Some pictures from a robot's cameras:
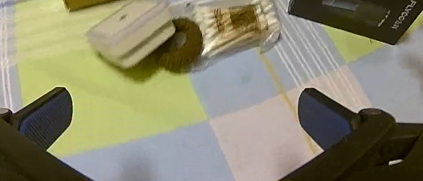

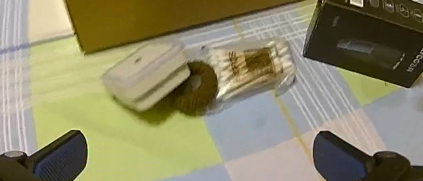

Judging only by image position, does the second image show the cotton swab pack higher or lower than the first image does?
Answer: Lower.
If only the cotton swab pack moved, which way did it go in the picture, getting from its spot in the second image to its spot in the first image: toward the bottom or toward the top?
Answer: Toward the top.
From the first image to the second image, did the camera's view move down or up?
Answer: Up.
